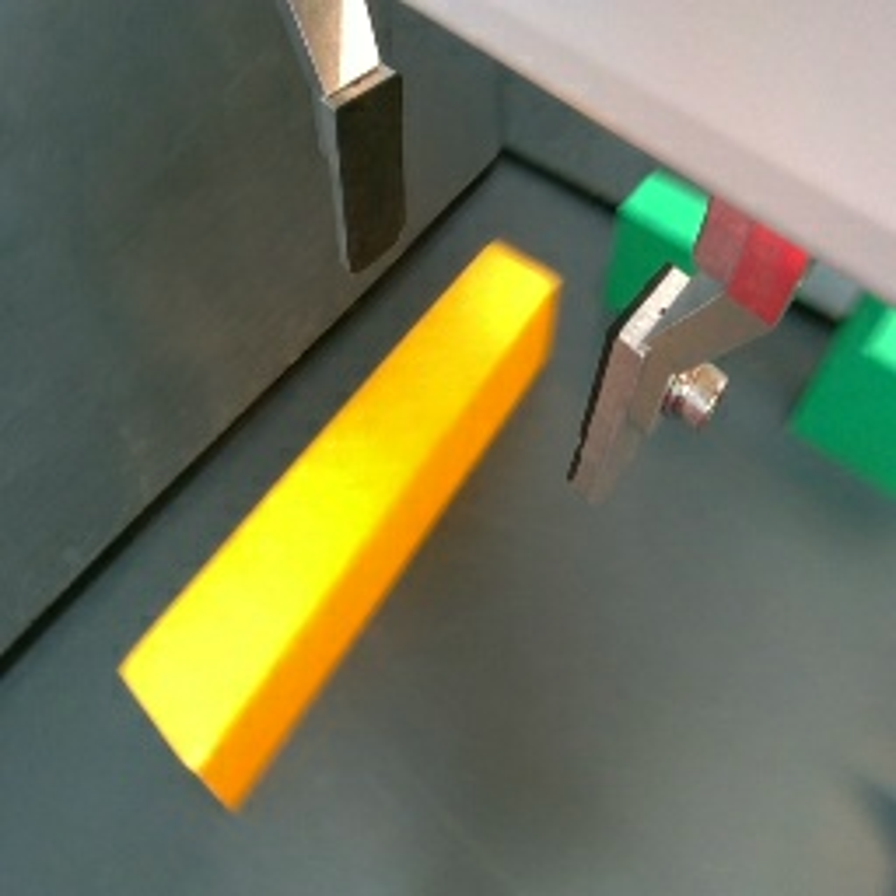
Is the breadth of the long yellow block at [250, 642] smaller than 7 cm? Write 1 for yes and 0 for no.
1
